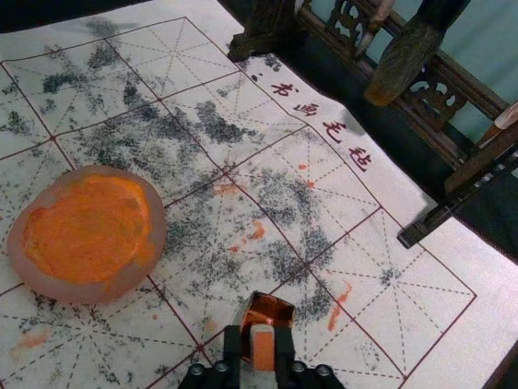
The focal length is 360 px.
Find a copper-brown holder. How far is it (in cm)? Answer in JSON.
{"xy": [270, 304], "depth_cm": 20.6}
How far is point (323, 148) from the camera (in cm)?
32.7
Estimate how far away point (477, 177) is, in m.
0.254
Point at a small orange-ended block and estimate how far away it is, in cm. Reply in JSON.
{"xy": [263, 350], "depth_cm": 14.8}
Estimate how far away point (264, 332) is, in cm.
14.9
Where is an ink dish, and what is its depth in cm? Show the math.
Pixel: (68, 291)
Edges: (36, 291), (146, 181)
Apparent size = √((146 - 36)² + (291 - 181)²) = 156 px
Physical size ≈ 10.2 cm
Depth = focal length · physical size / apparent size = 360 · 10.2 / 156 = 23.5 cm
